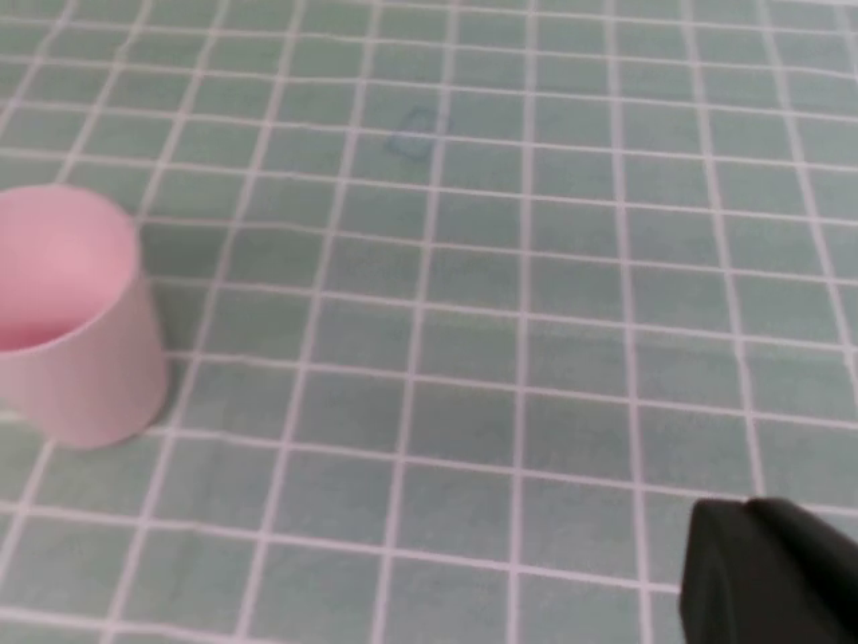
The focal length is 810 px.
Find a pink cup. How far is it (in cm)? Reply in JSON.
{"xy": [82, 354], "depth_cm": 27.4}
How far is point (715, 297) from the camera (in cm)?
38.9
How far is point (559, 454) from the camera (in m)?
0.338
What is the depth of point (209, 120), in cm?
45.3
